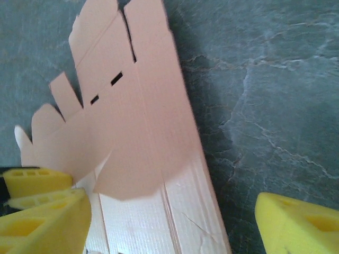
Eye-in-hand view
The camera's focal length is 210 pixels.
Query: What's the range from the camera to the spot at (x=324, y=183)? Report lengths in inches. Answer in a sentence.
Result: The range from the camera to the spot at (x=324, y=183) is 3.9 inches.
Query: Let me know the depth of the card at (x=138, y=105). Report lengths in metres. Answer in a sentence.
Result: The card at (x=138, y=105) is at a depth of 0.172 metres.
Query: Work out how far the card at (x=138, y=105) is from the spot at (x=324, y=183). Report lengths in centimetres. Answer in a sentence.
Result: The card at (x=138, y=105) and the spot at (x=324, y=183) sit about 13.3 centimetres from each other.
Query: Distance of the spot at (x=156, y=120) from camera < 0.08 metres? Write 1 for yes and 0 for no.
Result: 0
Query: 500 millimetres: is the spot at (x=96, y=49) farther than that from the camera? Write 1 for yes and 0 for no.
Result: 0
